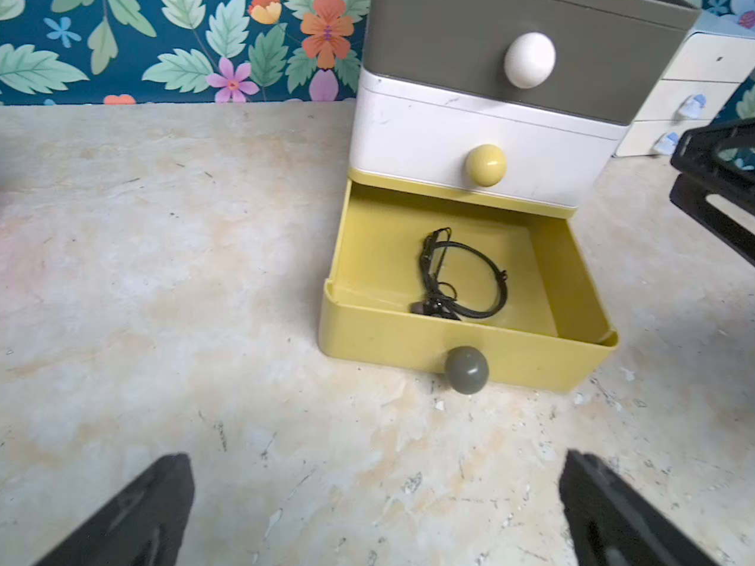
From fingertips to the yellow knob at x=484, y=159, what's the distance, in centimeters? -> About 22.8 cm
From the jaws, how far left or right is the pale knob at x=531, y=55, in centimeters? -> Right: 8.6 cm
Going by the picture from the wrist, should the gripper shift up or shift down to point at the pale knob at x=531, y=55? -> Up
Is the grey ball knob at x=468, y=371 within a radius of 30 cm around the gripper fingertips? Reply YES or NO. -> YES
Still short of the pale knob at x=531, y=55 after the jaws advance 8.2 cm straight ahead? Reply YES or NO. -> YES
